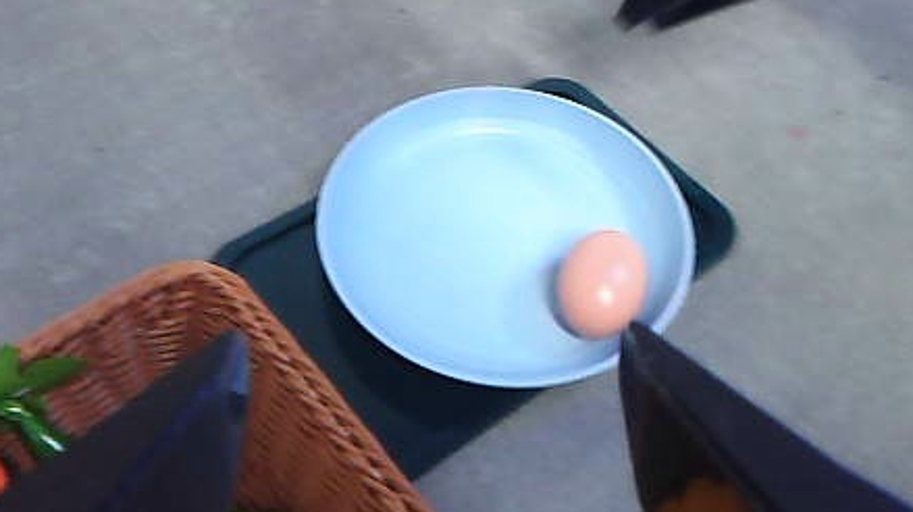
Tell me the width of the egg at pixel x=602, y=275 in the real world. 1.8 in
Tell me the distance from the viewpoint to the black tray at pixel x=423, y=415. 18.3 in
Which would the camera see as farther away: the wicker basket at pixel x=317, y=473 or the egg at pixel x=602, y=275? The egg
